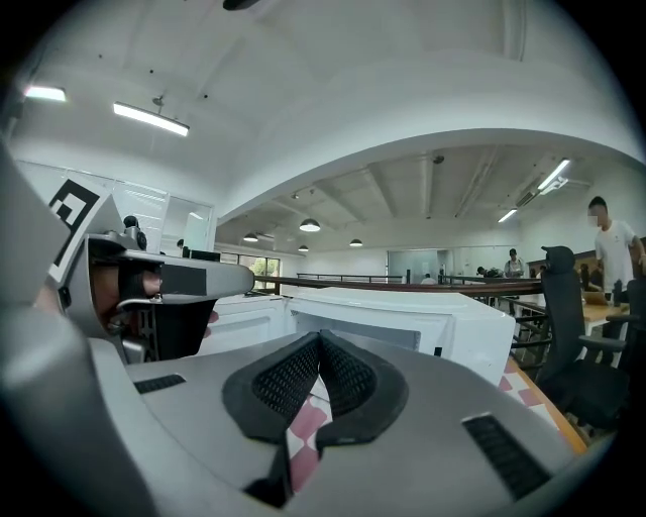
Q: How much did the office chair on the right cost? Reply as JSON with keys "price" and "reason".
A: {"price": null, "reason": "The photo doesn't show what the chair cost."}
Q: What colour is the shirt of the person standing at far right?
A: White
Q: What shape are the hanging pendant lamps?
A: Dome-shaped
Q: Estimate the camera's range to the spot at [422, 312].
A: About 21.1 centimeters
